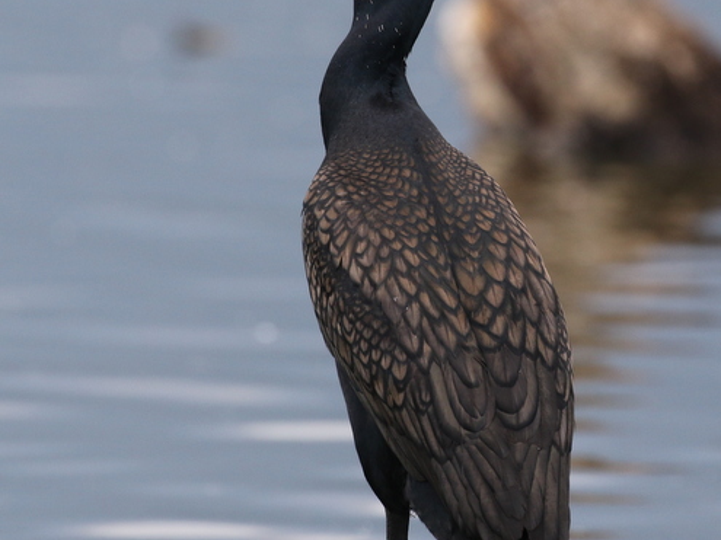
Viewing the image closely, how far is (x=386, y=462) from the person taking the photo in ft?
39.6

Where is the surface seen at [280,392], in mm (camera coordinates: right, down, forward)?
(-335, 512, 21156)

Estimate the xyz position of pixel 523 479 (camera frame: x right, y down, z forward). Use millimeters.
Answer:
(368, 473, 11384)

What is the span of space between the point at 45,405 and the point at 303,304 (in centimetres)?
443

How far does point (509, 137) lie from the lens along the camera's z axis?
36.7 meters

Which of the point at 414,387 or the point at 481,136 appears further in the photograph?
the point at 481,136

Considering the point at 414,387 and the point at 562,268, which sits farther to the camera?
the point at 562,268

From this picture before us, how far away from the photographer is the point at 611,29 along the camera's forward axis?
34.9 metres

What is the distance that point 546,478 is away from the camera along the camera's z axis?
37.6ft

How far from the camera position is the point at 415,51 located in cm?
5125

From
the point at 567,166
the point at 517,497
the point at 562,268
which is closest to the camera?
the point at 517,497

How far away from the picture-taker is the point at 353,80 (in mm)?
12929

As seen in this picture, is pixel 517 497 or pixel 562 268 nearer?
pixel 517 497

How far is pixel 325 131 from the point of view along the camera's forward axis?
43.7 ft

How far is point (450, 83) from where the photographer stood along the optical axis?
149 feet

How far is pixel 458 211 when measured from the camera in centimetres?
1221

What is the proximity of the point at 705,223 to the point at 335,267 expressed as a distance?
17645 mm

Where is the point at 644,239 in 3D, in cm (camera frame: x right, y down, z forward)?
(159, -17, 2827)

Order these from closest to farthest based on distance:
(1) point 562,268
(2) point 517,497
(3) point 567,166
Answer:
(2) point 517,497 < (1) point 562,268 < (3) point 567,166

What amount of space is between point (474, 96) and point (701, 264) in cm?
1074

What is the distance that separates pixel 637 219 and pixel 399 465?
1780cm

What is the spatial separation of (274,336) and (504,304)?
37.7ft

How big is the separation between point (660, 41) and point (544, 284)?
75.4 ft
